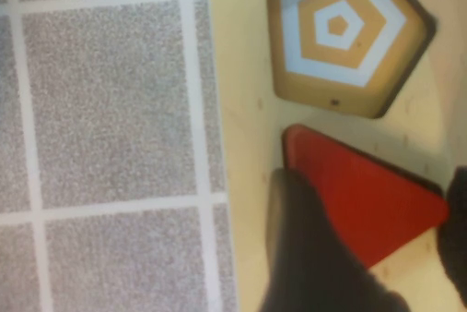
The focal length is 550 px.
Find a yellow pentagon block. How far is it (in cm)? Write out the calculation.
Location: (351, 32)
Edge pixels: (271, 41), (434, 26)
Span in the image = sqrt((434 - 271)^2 + (41 - 26)^2) = 164 px
True span: about 3.7 cm
Depth = focal length * true span / span in the image = 550 * 3.7 / 164 = 12.4 cm
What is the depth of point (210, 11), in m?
0.129
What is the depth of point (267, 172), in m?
0.128
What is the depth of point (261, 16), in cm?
12.7
